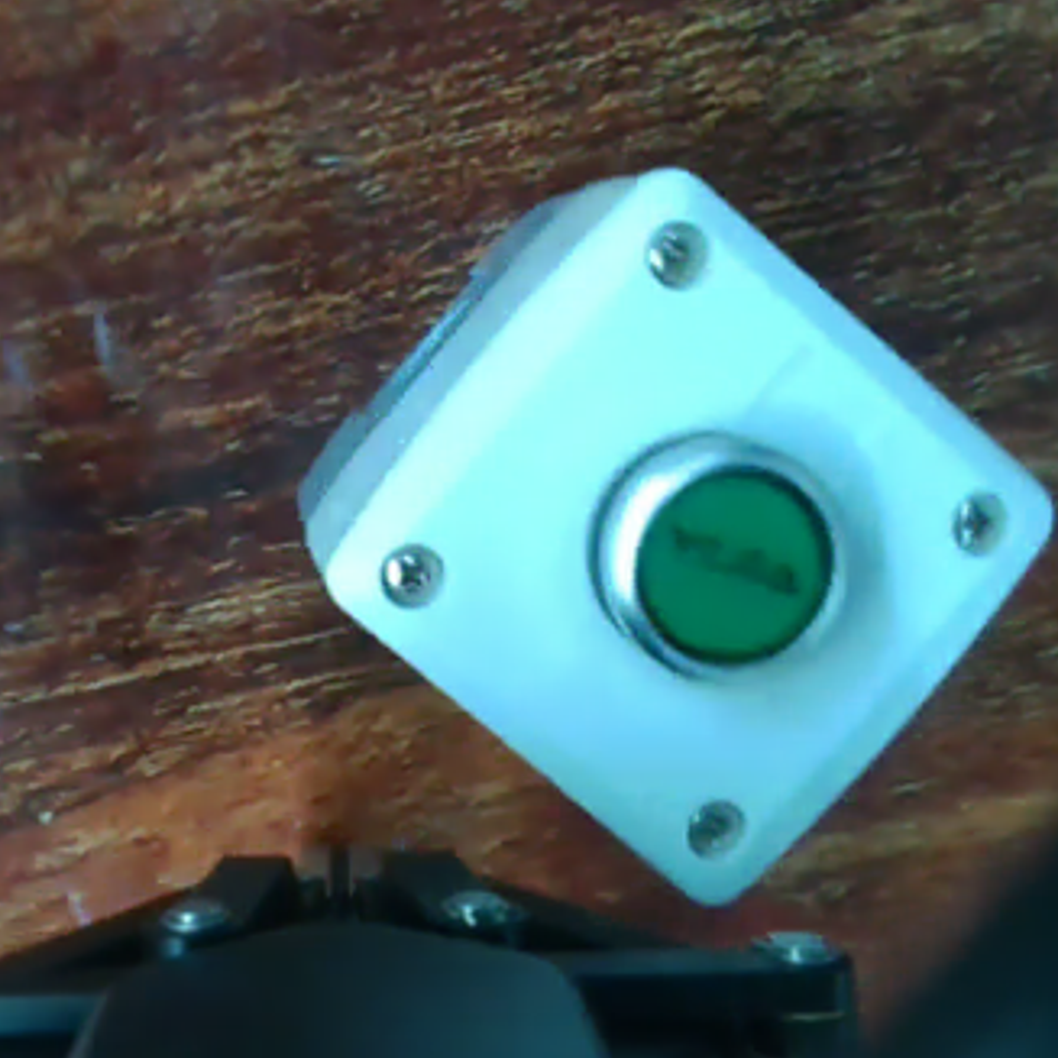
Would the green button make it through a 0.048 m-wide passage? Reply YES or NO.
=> YES.
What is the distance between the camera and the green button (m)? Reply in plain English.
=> Close to 0.17 m.
